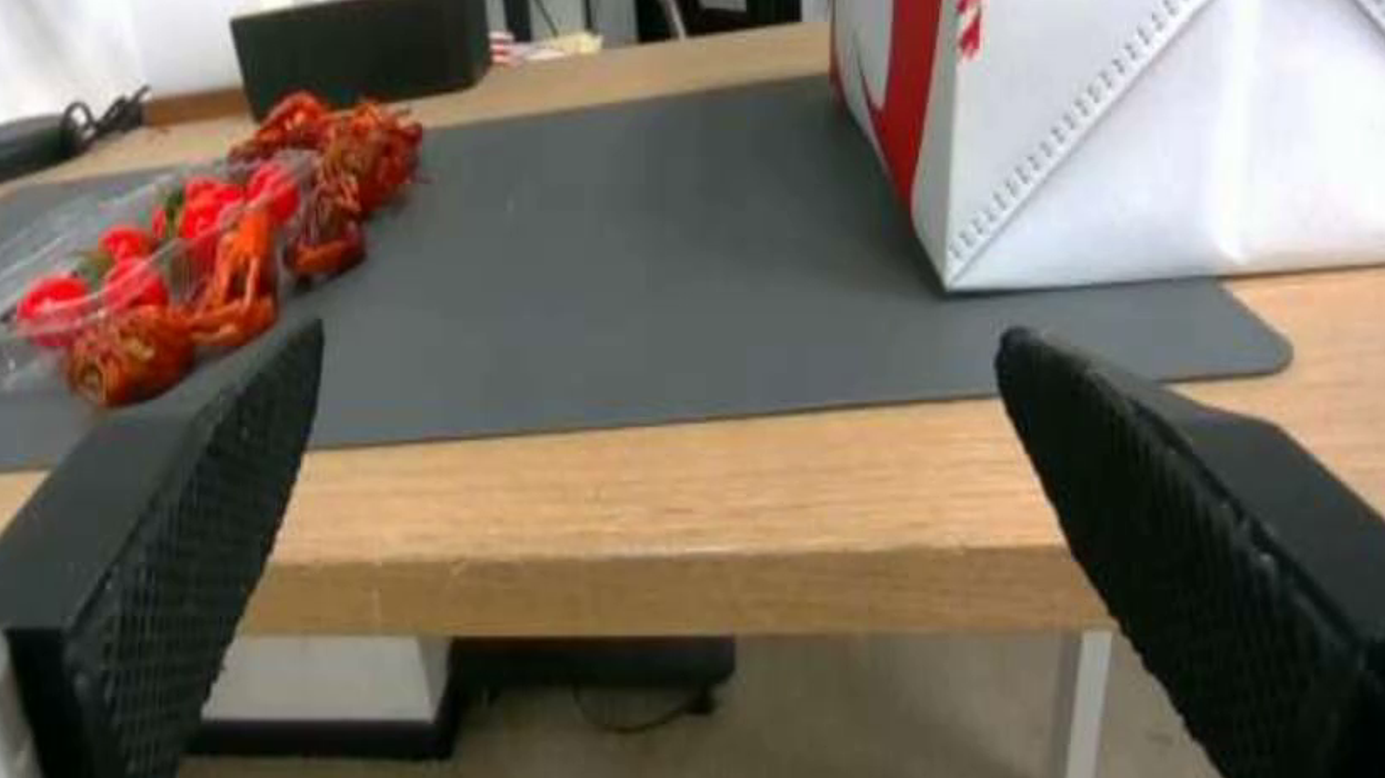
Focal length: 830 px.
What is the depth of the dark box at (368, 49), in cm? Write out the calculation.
Actual span ≈ 23.8 cm
Edges: (242, 71), (486, 29)
Span in the image = sqrt((486 - 242)^2 + (71 - 29)^2) = 248 px
Distance from the camera = focal length * actual span / span in the image = 830 * 23.8 / 248 = 79.7 cm
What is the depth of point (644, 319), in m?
0.33
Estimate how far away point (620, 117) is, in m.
0.61
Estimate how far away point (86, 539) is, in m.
0.08
